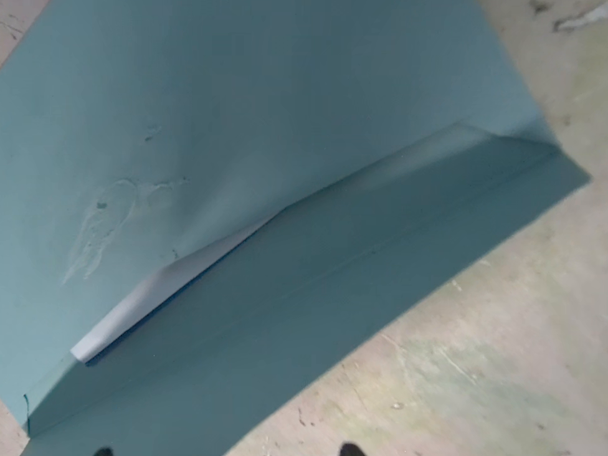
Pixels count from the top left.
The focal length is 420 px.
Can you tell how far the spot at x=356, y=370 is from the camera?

About 136 millimetres.

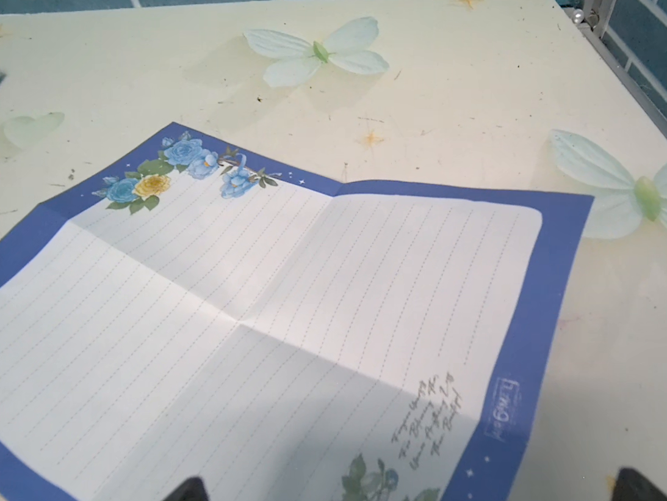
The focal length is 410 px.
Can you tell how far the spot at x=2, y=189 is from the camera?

About 259 millimetres.

